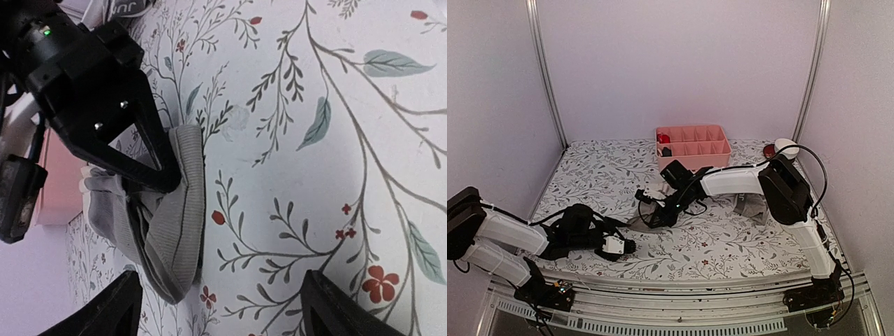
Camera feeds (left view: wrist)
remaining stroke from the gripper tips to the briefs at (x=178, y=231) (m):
0.048
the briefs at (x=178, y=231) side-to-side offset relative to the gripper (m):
left: 0.028
